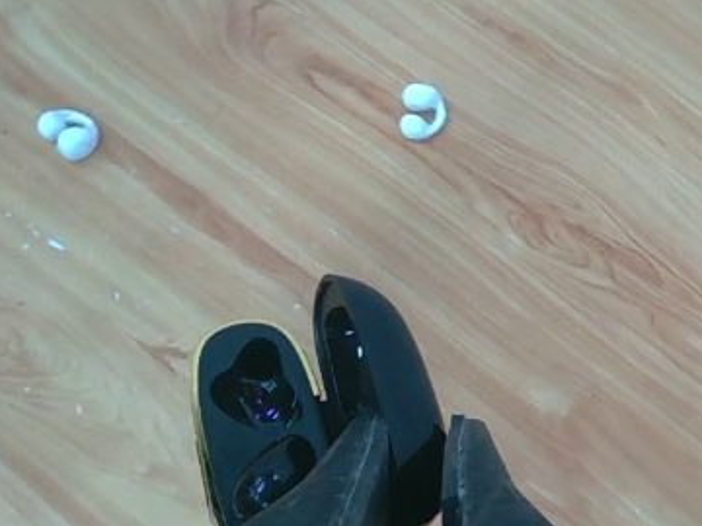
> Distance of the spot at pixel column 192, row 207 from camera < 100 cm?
Yes.
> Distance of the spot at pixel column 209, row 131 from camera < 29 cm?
No.
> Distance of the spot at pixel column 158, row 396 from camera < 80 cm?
Yes.
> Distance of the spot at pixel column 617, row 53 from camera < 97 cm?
Yes.
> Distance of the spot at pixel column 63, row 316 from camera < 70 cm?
Yes.
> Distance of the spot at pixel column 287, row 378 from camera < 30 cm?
Yes.
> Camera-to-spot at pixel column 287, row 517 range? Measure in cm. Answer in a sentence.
The range from the camera to the spot at pixel column 287, row 517 is 9.6 cm.
